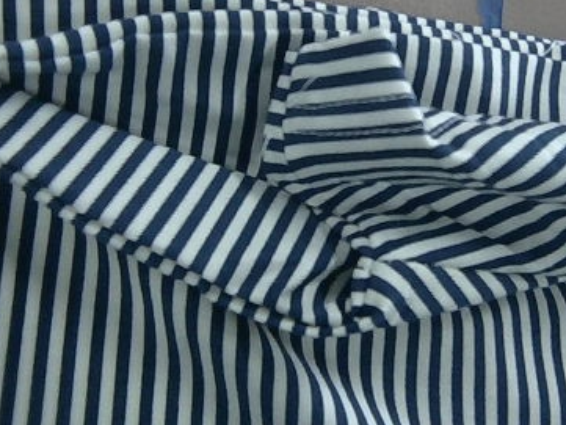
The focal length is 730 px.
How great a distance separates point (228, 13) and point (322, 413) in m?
0.107

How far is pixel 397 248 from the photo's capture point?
191mm

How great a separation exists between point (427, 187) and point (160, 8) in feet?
0.290

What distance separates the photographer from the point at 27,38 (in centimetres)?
19.5

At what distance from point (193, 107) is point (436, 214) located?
72 millimetres

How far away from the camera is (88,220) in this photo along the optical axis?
17.8cm

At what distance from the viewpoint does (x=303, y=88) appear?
0.186m

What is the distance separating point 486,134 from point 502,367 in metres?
0.069

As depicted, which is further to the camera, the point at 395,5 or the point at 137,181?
the point at 395,5

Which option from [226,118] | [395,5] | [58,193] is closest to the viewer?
[58,193]

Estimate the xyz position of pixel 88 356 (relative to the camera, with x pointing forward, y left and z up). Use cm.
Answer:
(18.8, 4.8, -3.5)

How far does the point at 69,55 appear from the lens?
18.5cm

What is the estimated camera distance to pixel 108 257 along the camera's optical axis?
0.193 meters

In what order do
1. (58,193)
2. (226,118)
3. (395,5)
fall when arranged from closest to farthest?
1. (58,193)
2. (226,118)
3. (395,5)

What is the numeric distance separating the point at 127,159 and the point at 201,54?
34mm

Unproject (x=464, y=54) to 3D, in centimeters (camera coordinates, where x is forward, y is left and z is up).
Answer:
(21.5, -5.5, 4.8)

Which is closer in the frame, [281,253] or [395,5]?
[281,253]

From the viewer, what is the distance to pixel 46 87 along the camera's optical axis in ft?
0.608

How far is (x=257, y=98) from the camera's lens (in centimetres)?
20.0

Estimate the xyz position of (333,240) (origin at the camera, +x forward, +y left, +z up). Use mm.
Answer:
(193, -13, -7)

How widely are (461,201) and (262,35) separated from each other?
7.0cm

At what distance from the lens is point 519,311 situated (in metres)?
0.214
